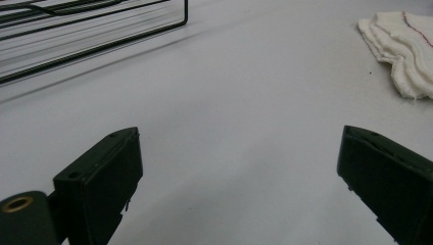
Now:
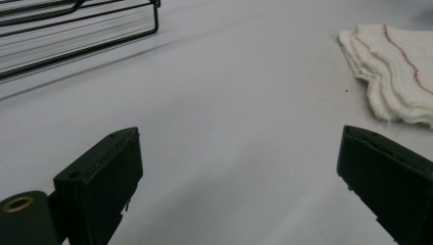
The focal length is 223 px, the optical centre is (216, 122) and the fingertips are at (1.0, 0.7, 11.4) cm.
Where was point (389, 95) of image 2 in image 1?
[414, 74]
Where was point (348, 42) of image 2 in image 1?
[368, 29]
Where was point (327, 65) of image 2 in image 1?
[349, 51]
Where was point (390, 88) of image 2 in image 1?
[414, 68]
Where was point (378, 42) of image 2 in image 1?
[398, 27]
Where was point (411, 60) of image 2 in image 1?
[432, 43]
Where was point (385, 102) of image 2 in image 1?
[410, 80]
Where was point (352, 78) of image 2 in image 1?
[375, 61]
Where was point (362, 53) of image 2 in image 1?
[382, 38]
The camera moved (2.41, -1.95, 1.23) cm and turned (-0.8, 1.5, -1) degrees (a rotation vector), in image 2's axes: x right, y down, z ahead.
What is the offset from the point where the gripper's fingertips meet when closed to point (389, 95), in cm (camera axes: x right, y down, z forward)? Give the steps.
Match in image 1: (414, 74)
Lens distortion: small
Without the rotation = (414, 74) rotated by (0.8, -1.5, 1) degrees = (405, 75)
Shift in y = 75 - 95 = -20 px
Pixels from centre = 75 - 122 = -47 px
Depth = (focal length * move down - pixels from centre * move ahead) / shift = (223 * (-1.95) - (-47) * 1.23) / (-20) = (-434.85 - (-57.81)) / (-20) = -377.04 / (-20) = 18.9 cm
Right of the camera ~ 14.9 cm
Down from the camera ~ -2.3 cm
From the fingertips = (right, down, depth) - fingertips = (14.9, -2.3, 18.9) - (1.0, 0.7, 11.4) = (13.9, -3.0, 7.5) cm
Between the fingers? no
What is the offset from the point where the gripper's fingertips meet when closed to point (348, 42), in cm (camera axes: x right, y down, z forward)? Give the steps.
Match in image 1: (368, 29)
Lens distortion: small
Without the rotation = (368, 29) rotated by (0.8, -1.5, 1) degrees = (362, 30)
Shift in x = 362 - 348 = 14 px
Pixels from centre = 362 - 216 = 146 px
Depth = (focal length * move right - pixels from centre * move ahead) / shift = (223 * 2.41 - 146 * 1.23) / 14 = (537.43 - 179.58) / 14 = 357.85 / 14 = 25.6 cm
Right of the camera ~ 15.4 cm
Down from the camera ~ -9.3 cm
From the fingertips = (right, down, depth) - fingertips = (15.4, -9.3, 25.6) - (1.0, 0.7, 11.4) = (14.4, -10.0, 14.2) cm
Between the fingers? no
